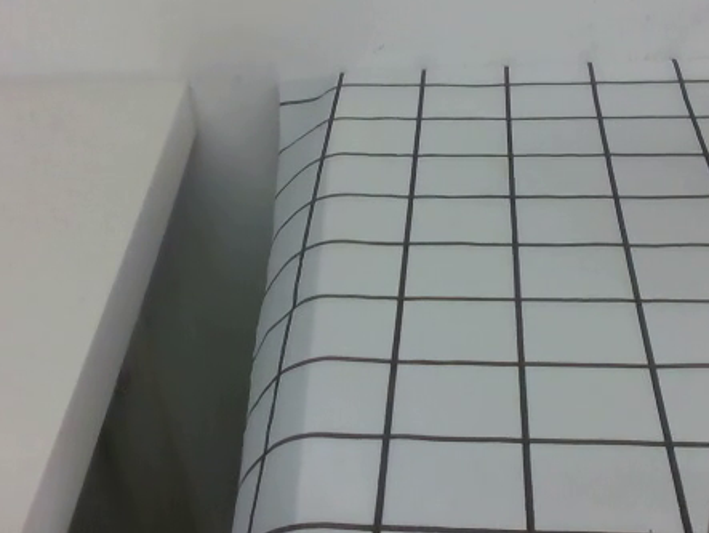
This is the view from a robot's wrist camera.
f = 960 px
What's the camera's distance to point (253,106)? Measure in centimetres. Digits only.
59.9
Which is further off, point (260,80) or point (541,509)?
point (260,80)
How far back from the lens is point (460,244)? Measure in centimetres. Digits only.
43.6
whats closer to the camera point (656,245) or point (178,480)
point (656,245)
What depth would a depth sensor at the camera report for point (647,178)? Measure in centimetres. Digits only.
47.2
